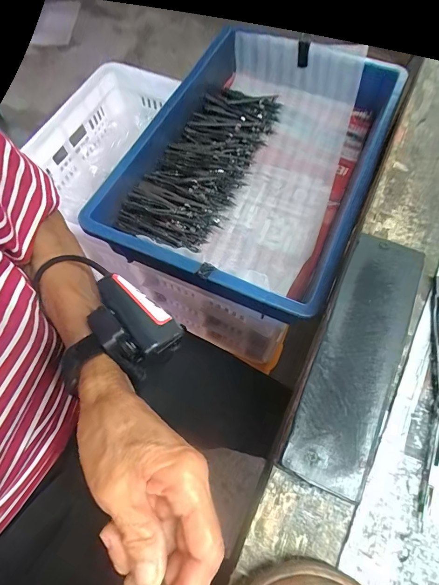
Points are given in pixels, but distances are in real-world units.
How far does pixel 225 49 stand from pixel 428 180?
38.5 centimetres

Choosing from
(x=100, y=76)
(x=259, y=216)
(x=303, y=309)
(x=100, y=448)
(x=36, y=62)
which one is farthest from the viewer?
(x=36, y=62)

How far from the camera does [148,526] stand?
0.587ft

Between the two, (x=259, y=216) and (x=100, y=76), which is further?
(x=100, y=76)

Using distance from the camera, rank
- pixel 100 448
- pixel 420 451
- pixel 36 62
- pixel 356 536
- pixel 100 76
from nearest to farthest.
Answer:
pixel 100 448
pixel 356 536
pixel 420 451
pixel 100 76
pixel 36 62

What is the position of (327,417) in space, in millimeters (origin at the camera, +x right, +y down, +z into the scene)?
(79, 91, 252)

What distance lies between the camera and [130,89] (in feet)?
2.040

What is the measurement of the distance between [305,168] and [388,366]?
1.063 feet

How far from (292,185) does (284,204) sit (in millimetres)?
35

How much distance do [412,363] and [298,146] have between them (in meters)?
0.369

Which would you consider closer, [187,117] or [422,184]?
[422,184]

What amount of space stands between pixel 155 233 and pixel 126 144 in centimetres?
30.3

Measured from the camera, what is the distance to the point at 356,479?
0.768 ft

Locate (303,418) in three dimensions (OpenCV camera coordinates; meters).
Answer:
(0.061, 0.092, 0.251)

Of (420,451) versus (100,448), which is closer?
(100,448)

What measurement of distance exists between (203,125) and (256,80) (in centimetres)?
13.7

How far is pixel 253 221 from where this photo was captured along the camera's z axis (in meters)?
0.462

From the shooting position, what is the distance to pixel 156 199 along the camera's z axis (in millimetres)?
430

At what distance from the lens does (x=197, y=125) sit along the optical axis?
498 millimetres

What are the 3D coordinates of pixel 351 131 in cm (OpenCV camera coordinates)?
(19.3, -23.6, 50.6)

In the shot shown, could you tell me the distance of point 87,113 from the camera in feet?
2.000

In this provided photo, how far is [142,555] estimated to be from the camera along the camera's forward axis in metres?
0.176

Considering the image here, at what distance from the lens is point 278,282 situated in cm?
42.8
